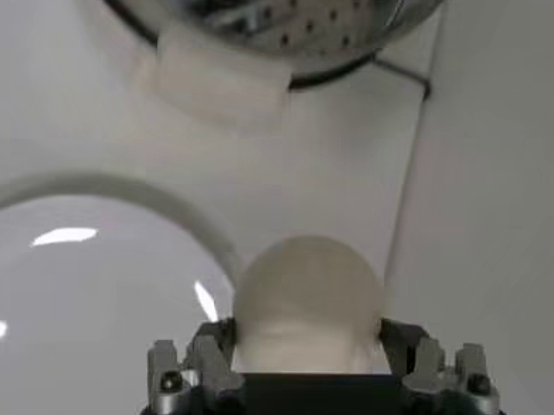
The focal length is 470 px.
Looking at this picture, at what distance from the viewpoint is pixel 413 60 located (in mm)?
575

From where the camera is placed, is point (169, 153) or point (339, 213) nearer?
point (169, 153)

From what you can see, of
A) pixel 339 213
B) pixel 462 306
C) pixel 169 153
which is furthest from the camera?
pixel 339 213

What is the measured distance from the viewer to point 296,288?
21.1 cm

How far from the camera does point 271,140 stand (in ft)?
1.670

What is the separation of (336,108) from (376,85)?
6.3 centimetres

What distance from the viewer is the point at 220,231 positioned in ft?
1.595

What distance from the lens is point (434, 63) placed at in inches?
23.29

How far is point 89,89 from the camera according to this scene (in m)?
0.449

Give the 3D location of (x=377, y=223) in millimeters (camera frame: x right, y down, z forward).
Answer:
(120, 19, 550)

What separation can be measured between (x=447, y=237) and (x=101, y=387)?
0.372m

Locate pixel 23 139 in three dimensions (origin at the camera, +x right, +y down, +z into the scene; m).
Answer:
(-0.231, -0.062, 0.428)

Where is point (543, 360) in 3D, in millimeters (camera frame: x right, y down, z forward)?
(192, 110, 325)

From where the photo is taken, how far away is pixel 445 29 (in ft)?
1.958

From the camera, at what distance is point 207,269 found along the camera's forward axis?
45.7 centimetres

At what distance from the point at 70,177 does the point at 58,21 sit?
0.146 meters

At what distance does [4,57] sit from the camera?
1.396ft

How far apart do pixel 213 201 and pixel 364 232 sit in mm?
183

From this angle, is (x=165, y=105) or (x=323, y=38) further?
(x=165, y=105)

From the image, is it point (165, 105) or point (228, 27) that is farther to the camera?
point (165, 105)

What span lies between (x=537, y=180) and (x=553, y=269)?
0.082m

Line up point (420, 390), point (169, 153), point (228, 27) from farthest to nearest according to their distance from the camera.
1. point (169, 153)
2. point (228, 27)
3. point (420, 390)

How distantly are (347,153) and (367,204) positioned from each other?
0.211 feet
